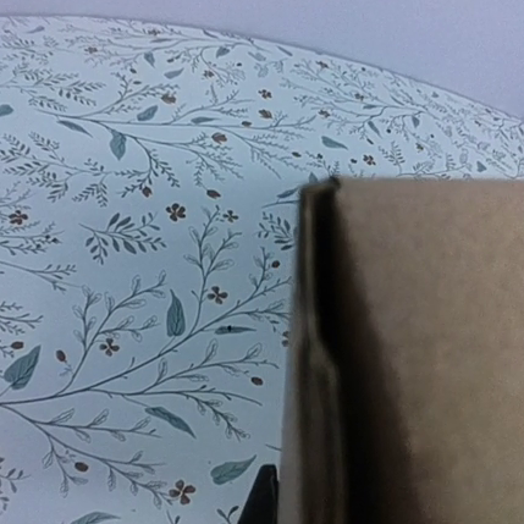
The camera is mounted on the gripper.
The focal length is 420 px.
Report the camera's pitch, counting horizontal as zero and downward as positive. 53 degrees
